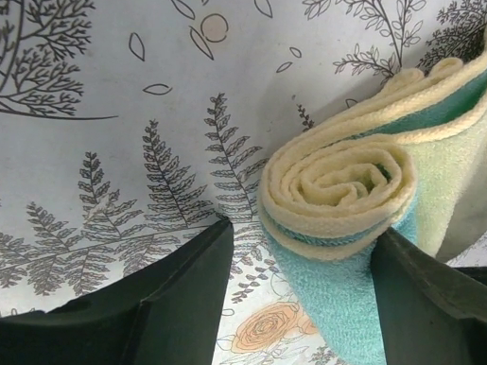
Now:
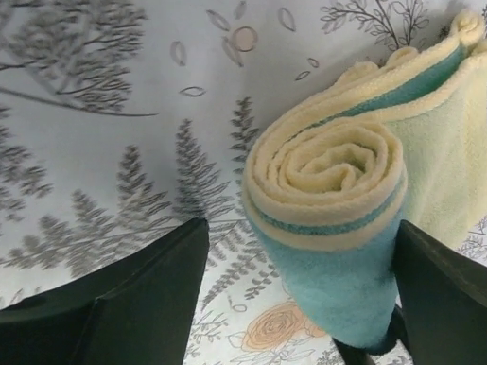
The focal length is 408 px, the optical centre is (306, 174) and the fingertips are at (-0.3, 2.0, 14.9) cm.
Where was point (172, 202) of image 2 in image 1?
[143, 210]
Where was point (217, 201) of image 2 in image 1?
[194, 206]
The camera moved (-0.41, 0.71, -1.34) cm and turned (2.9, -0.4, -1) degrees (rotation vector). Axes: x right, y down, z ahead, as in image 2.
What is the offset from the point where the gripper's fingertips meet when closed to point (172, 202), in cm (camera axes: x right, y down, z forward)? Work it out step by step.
Same point in image 1: (143, 210)
Lens distortion: small
With the camera's turn undone = (143, 210) rotated by (-2.9, 0.4, 1) degrees = (145, 228)
Parallax in x = 145 - 172 = -27 px
Pixels from centre = 145 - 306 = -161 px
Depth = (focal length * move right - pixels from centre * move ahead) / parallax = (408 * (-0.41) - (-161) * (-1.34)) / (-27) = (-167.28 - 215.74) / (-27) = -383.02 / (-27) = 14.2 cm
Right of the camera = (x - centre x) * depth / focal length = (172 - 306) * 14.2 / 408 = -4.7 cm
Down from the camera = (y - centre y) * depth / focal length = (202 - 174) * 14.2 / 408 = 1.0 cm
From the fingertips = (right, down, depth) - fingertips = (-4.7, 1.0, 14.2) - (-0.3, 2.0, 14.9) = (-4.4, -1.0, -0.7) cm
Between the fingers? maybe
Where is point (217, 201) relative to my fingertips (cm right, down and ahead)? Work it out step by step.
Same point in image 1: (194, 206)
Lens distortion: small
With the camera's turn undone = (194, 206) rotated by (-2.9, 0.4, 1) degrees = (196, 225)
Parallax in y = 225 - 201 = 24 px
Pixels from centre = 225 - 174 = 51 px
Depth = (focal length * move down - pixels from centre * move ahead) / parallax = (408 * 0.71 - 51 * (-1.34)) / 24 = (289.68 - (-68.34)) / 24 = 358.02 / 24 = 14.9 cm
Right of the camera = (x - centre x) * depth / focal length = (217 - 306) * 14.9 / 408 = -3.3 cm
Down from the camera = (y - centre y) * depth / focal length = (201 - 174) * 14.9 / 408 = 1.0 cm
From the fingertips = (right, down, depth) - fingertips = (-3.3, 1.0, 14.9) - (-0.3, 2.0, 14.9) = (-3.0, -1.0, 0.0) cm
Between the fingers? maybe
